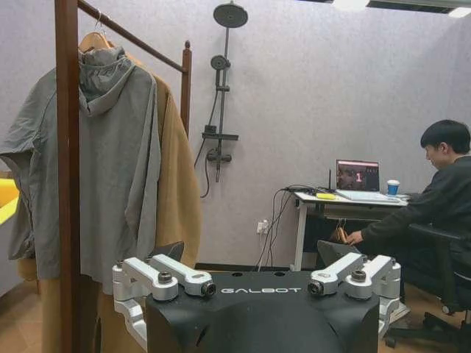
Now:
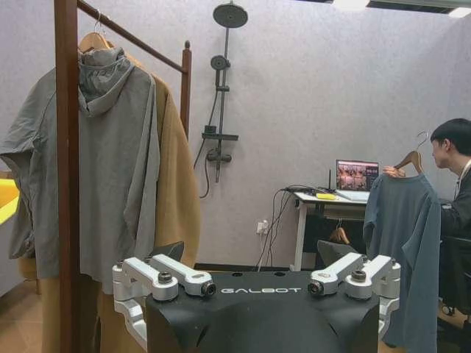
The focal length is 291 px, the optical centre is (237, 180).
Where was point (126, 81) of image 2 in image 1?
[126, 80]
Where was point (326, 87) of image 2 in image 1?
[326, 87]
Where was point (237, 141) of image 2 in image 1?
[237, 141]
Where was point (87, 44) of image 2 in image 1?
[87, 44]
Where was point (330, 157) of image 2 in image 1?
[330, 156]
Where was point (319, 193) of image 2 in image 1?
[319, 193]
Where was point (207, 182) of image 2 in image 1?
[208, 182]
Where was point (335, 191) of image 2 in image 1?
[335, 191]
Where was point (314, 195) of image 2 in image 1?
[314, 195]
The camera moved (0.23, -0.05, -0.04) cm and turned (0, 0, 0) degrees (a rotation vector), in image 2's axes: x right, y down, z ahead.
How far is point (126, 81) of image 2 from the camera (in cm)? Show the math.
Same point in image 1: (126, 80)
Lens distortion: small
Without the rotation = (126, 80) rotated by (0, 0, 0) degrees = (126, 80)
Parallax in y = 80 - 81 = -1 px, too small to triangulate
Depth ≈ 76.4 cm
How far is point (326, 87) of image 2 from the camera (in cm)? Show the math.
Same point in image 1: (326, 87)
Lens distortion: small
Without the rotation = (326, 87) rotated by (0, 0, 0) degrees = (326, 87)
Parallax in x = 326 - 326 = 0 px, too small to triangulate
Depth ≈ 226.2 cm
